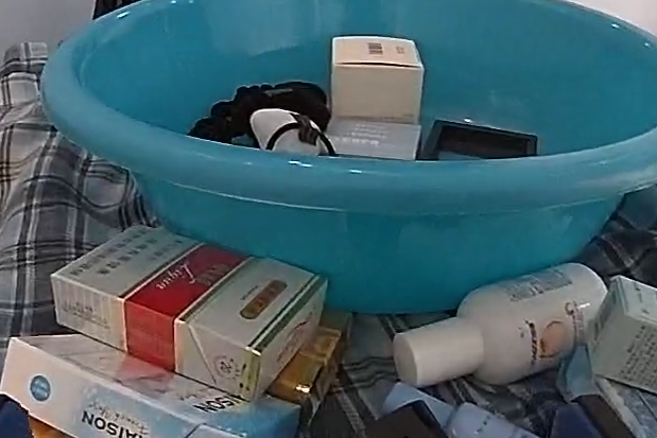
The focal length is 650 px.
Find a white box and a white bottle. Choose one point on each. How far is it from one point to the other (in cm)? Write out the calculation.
White box: at (373, 77), depth ≈ 40.3 cm
White bottle: at (507, 331), depth ≈ 22.9 cm
Gap across the image ≈ 13.2 cm
Depth gap = 40.3 - 22.9 = 17.4 cm
Distance = sqrt(gap across the image^2 + depth gap^2) = sqrt(13.2^2 + 17.4^2) = 21.8 cm
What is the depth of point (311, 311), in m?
0.239
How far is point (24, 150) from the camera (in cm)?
39.3
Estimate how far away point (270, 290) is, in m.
0.231
